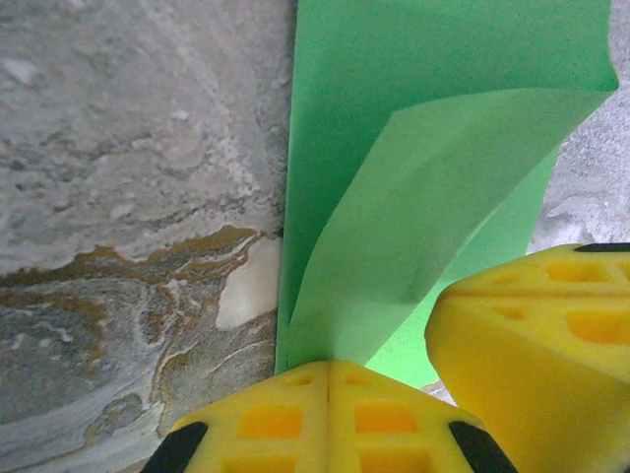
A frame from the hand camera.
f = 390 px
Depth order question: does the sheet @ column 394, row 59 come after the spot at pixel column 563, row 79 going away from the camera? Answer yes or no. No.
Which of the spot at pixel column 347, row 71 or the spot at pixel column 428, row 211 is the shorter distance from the camera? Use a full sentence. Of the spot at pixel column 347, row 71 and the spot at pixel column 428, row 211, the shallower in depth is the spot at pixel column 347, row 71.
What's the distance to the spot at pixel column 272, row 238 from the camera position? Use a full sentence. From the lens, the spot at pixel column 272, row 238 is about 7.0 cm away.
